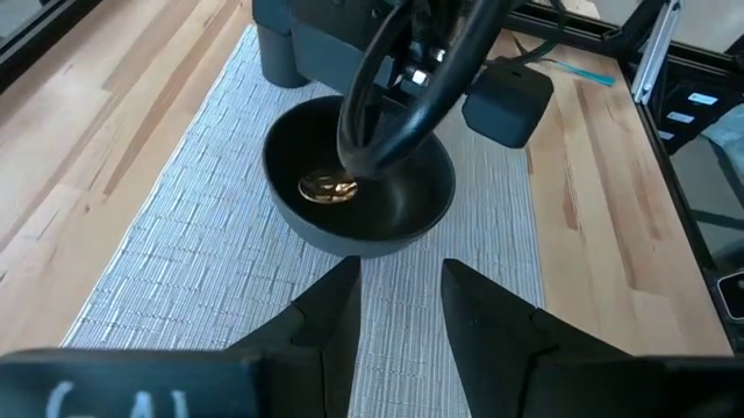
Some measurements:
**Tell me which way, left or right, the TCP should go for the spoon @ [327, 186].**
left

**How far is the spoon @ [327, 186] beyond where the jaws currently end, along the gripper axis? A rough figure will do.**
24 centimeters

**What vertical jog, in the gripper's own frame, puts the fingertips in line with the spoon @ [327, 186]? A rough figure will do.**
4 centimeters down

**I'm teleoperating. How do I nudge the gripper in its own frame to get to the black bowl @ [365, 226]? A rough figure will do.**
2 centimeters to the left, 7 centimeters down, 22 centimeters forward

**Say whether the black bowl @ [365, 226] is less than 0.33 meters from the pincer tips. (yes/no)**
yes

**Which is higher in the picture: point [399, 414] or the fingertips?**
the fingertips

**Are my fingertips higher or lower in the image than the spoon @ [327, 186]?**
lower

